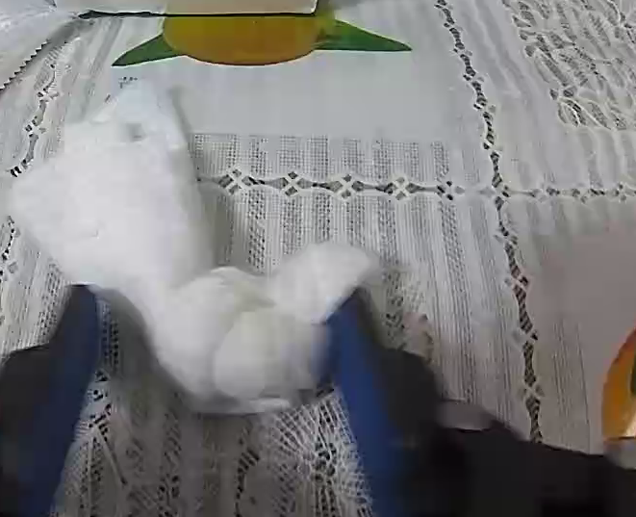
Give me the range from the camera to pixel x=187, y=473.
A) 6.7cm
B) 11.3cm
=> B) 11.3cm
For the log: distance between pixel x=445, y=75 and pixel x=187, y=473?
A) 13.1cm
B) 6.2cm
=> A) 13.1cm
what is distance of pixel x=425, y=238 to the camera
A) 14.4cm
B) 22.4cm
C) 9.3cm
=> A) 14.4cm
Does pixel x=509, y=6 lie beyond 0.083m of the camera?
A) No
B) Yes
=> B) Yes
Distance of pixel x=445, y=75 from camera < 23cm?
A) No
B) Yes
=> B) Yes
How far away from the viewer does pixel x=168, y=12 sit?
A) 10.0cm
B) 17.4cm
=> B) 17.4cm
